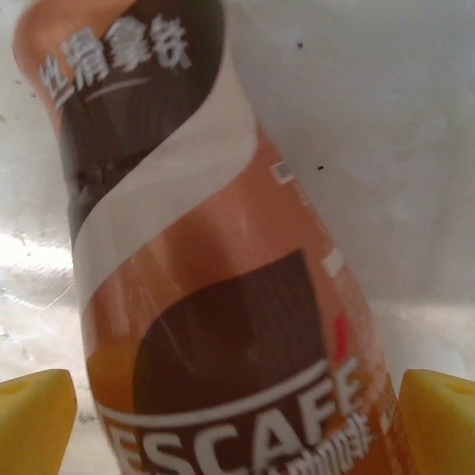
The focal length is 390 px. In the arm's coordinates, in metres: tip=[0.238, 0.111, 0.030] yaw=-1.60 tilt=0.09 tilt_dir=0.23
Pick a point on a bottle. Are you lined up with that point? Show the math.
Bottle: pixel (234, 355)
Spot straight below the gripper: (239, 332)
Offset right in the image ≈ 0.000 m
Offset up in the image ≈ 0.030 m, after correcting for the viewing angle (in raw pixels, the point is below the landing spot)
Image right, in the arm's axes = (cos(yaw), sin(yaw)) = (cos(-1.60), sin(-1.60)) = (-0.029, -1.000)
Image up, in the arm's axes = (-sin(yaw), cos(yaw)) = (1.000, -0.029)
Move = offset right × image right + offset up × image up = 0.000 × (-0.029, -1.000) + 0.030 × (1.000, -0.029) = (0.030, -0.001) m
Target = tip + move = (0.238, 0.111) + (0.030, -0.001) = (0.268, 0.110) m
Distance to move = √(0.030² + (-0.001)²) = 0.030 m
Lined up (within 0.02 m)? 0.030 ≥ 0.02, so no
